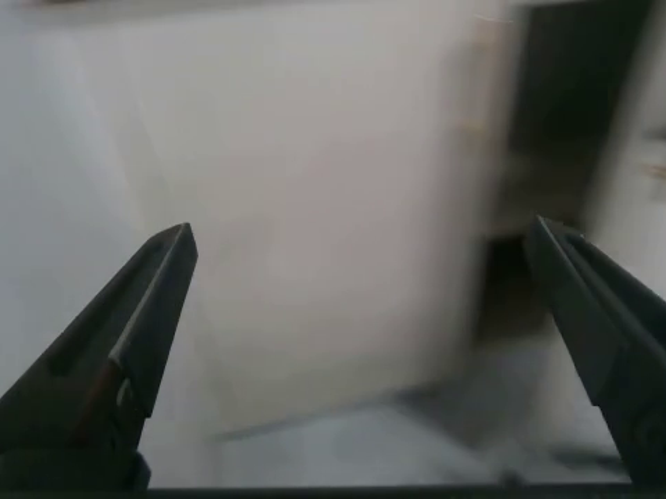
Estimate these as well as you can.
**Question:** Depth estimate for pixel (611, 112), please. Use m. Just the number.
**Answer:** 0.540

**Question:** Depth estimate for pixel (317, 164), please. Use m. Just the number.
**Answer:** 0.486

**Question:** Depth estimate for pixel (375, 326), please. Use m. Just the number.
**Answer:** 0.676

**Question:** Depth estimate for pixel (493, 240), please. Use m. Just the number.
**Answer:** 0.630

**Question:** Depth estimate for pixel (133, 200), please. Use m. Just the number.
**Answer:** 0.455

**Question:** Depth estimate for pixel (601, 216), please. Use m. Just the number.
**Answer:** 0.658

